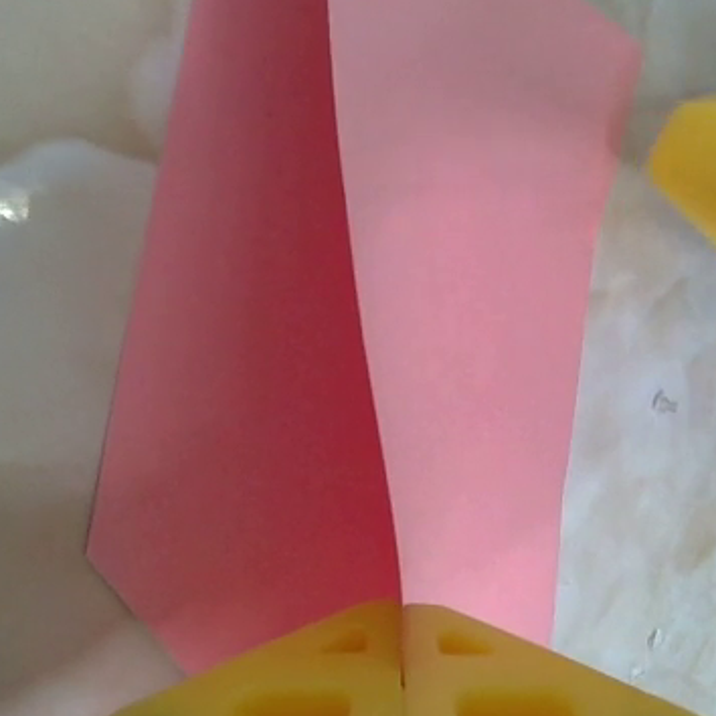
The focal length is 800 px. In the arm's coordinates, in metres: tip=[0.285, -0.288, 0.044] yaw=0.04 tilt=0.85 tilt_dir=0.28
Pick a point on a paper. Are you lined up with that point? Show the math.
Paper: at (340, 421)
Going straight down, the gripper lands at: (258, 560)
Offset right in the picture: about 0.017 m
Offset up in the picture: about 0.016 m
Picture right, in the arm's axes = (cos(yaw), sin(yaw)) = (cos(0.04), sin(0.04)) = (0.999, 0.040)
Picture up, in the arm's axes = (-sin(yaw), cos(yaw)) = (-0.040, 0.999)
Move = offset right * picture right + offset up * picture up = 0.017 * (0.999, 0.040) + 0.016 * (-0.040, 0.999) = (0.016, 0.017) m
New position = tip + move = (0.285, -0.288) + (0.016, 0.017) = (0.301, -0.271) m
Length of the move = sqrt(0.016^2 + 0.017^2) = 0.023 m
Lined up (within 0.02 m)? 0.023 >= 0.02, so no
